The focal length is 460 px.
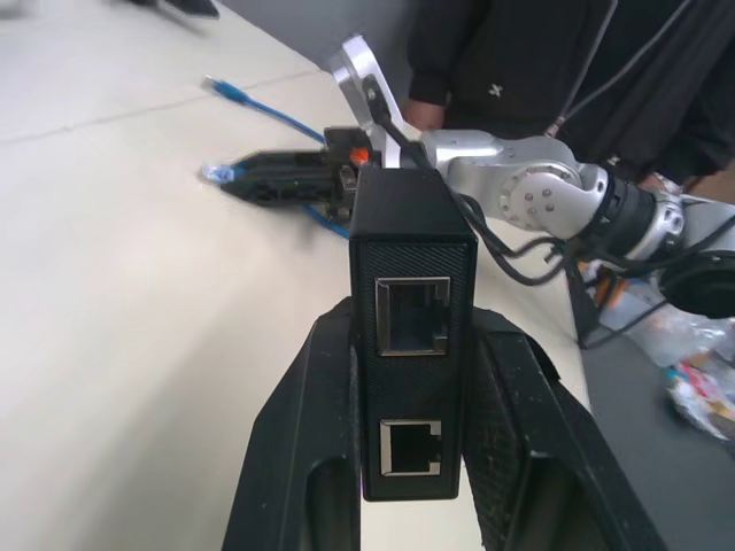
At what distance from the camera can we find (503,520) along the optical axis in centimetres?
6.5

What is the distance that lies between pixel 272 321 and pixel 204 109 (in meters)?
0.223

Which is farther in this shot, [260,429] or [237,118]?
[237,118]

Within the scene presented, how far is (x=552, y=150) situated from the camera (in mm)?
306

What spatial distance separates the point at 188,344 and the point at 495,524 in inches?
6.70

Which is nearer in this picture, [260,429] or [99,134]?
[260,429]

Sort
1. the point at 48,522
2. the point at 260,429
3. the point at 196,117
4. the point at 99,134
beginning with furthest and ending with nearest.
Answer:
the point at 196,117, the point at 99,134, the point at 48,522, the point at 260,429

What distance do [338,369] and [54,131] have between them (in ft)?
0.940

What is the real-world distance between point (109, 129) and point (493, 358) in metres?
0.310

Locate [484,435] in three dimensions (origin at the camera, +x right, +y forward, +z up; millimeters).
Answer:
(18, 71, -25)

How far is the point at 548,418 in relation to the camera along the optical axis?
61mm

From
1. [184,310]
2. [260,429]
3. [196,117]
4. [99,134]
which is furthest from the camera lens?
[196,117]

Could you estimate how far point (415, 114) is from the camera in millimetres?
841

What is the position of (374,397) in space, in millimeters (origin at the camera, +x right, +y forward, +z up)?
(1, 79, -21)

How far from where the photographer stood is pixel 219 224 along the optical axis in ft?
0.910

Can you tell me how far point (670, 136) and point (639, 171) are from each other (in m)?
0.076

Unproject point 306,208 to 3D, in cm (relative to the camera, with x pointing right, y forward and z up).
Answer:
(-4.5, 33.3, 5.0)

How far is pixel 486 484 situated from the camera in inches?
2.79

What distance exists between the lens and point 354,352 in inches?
2.95

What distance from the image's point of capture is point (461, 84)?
2.665ft

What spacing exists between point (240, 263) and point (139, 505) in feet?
0.458

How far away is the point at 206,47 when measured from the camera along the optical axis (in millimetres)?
468
